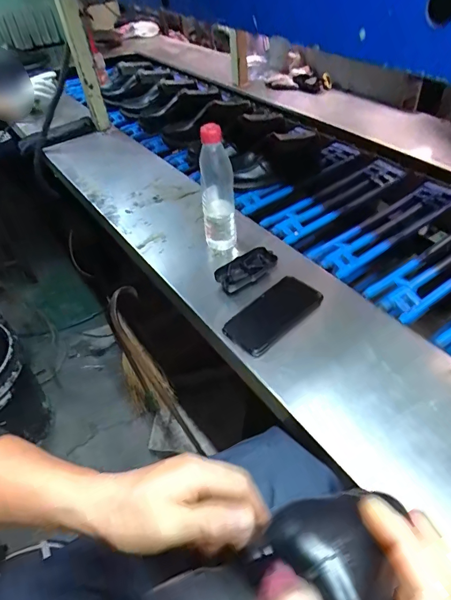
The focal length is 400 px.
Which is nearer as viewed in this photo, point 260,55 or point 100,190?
point 100,190

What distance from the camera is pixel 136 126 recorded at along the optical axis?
1353mm

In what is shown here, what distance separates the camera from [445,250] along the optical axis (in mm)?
792

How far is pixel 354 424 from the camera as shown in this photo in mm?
499

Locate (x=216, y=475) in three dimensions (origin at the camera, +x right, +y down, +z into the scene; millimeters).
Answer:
(-7, 132, 298)

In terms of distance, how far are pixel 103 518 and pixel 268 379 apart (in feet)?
1.044

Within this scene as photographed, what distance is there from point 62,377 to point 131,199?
89.3 cm

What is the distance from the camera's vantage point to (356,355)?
0.577 metres

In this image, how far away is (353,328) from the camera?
2.007 ft

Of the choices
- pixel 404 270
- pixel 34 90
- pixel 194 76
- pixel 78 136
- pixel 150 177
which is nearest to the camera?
pixel 404 270

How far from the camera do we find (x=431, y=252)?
2.582 ft

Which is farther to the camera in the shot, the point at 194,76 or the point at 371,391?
the point at 194,76

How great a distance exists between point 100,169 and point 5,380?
2.067 ft

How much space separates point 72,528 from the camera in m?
0.275

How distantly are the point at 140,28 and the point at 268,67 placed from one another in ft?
4.215

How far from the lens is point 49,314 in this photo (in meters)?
1.682

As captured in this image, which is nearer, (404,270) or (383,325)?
(383,325)

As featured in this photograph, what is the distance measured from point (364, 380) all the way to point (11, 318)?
1.569 metres

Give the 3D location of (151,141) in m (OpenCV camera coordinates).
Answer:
(-0.231, -0.492, 1.233)

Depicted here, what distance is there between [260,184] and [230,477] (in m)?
0.831

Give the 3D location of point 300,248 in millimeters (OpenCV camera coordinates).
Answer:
(160, -109, 845)

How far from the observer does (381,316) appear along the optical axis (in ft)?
2.045

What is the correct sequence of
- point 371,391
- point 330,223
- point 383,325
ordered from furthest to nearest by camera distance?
point 330,223 > point 383,325 > point 371,391
